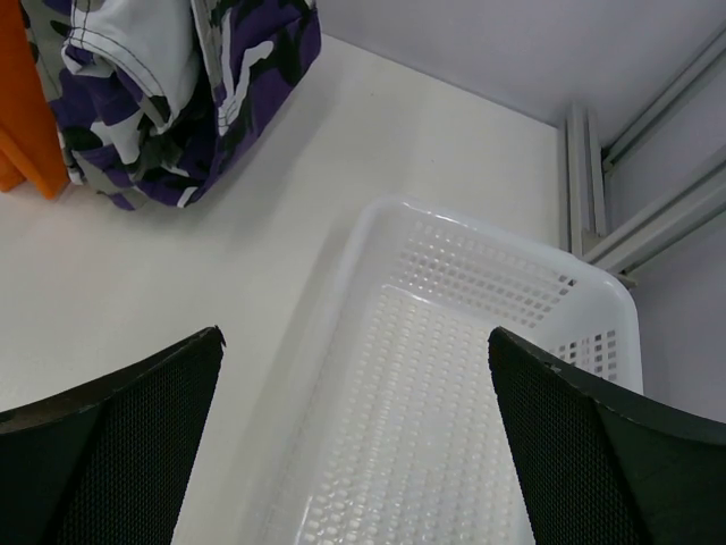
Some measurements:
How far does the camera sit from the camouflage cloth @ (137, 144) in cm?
32.0
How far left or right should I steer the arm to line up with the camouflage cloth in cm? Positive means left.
15.9
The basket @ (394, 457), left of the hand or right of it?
right
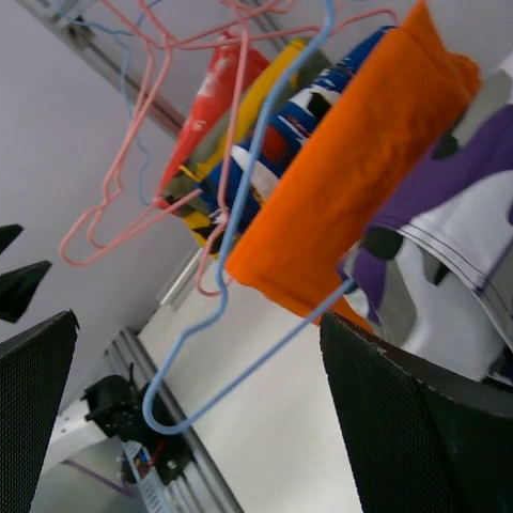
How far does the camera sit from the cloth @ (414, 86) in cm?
34.8
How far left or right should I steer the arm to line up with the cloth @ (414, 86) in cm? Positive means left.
-17.9
